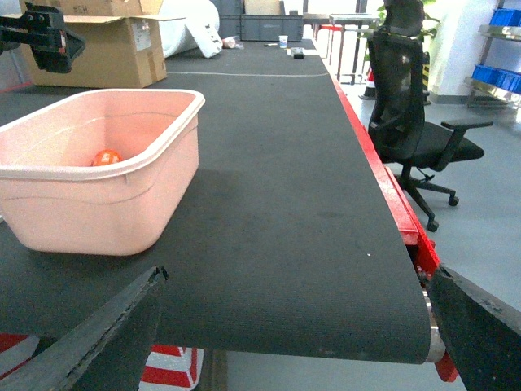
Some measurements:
How far would my fingertips travel in a straight line to get to the box at pixel 63,205?
357 millimeters
